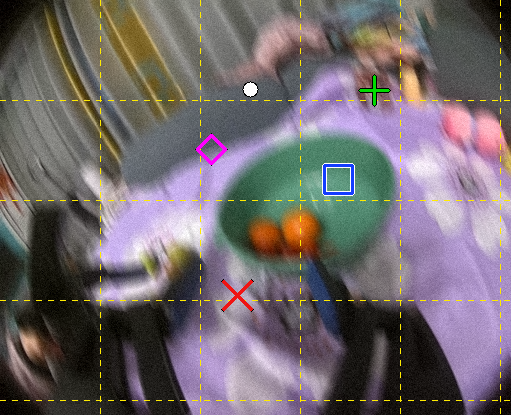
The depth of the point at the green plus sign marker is 38.0cm.
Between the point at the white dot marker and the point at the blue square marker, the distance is 45.7cm.
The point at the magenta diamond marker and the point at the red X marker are 56.0cm apart.
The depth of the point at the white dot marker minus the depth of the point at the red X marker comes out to 35.8cm.
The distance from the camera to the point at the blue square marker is 27.1cm.
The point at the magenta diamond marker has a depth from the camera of 64.7cm.
